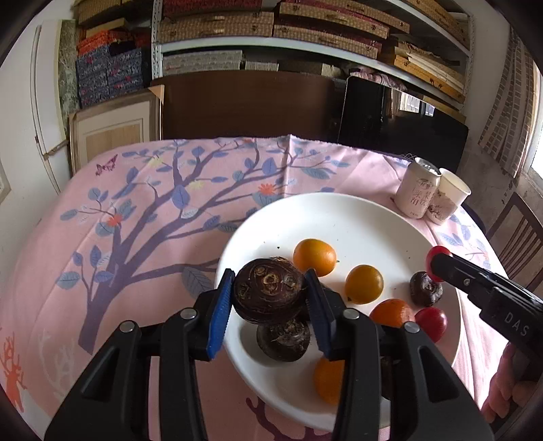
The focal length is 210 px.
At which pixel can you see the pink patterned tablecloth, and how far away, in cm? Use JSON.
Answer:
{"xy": [135, 210], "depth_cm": 24.9}

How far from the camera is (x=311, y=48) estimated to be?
2.315ft

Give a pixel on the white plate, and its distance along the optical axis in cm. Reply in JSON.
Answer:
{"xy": [339, 212], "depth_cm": 25.2}

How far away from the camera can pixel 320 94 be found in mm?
836

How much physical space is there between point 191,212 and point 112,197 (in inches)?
6.12

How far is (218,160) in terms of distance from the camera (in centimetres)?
34.8

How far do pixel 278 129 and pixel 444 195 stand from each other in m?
0.834

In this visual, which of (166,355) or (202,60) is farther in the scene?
(202,60)

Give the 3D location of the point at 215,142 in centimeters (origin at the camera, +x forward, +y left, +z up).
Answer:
(40.6, 11.1, 16.9)

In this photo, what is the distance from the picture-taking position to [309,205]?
0.245 metres

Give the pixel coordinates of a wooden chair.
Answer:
(519, 237)

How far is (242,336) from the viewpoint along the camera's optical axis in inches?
5.37

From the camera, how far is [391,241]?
23.5cm

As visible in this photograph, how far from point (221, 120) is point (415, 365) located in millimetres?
1036

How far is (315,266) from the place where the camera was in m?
0.178

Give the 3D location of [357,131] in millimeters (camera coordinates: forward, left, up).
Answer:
(877, -432, 448)

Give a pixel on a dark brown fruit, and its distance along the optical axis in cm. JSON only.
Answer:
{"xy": [269, 290], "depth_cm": 10.2}

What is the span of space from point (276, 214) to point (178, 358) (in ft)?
0.611

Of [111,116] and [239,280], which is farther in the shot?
[111,116]

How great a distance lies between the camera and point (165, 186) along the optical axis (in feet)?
0.956

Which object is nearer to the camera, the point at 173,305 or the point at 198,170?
the point at 173,305
